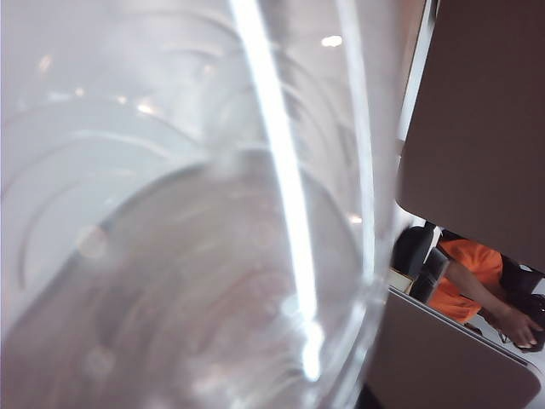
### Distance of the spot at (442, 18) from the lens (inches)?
18.1 inches

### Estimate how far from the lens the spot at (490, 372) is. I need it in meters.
0.662 meters

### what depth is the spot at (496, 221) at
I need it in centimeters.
53.0 centimeters

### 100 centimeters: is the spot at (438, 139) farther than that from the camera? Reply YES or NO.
NO

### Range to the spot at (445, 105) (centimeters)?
50.3 centimeters

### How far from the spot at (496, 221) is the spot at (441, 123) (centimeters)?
15.4 centimeters

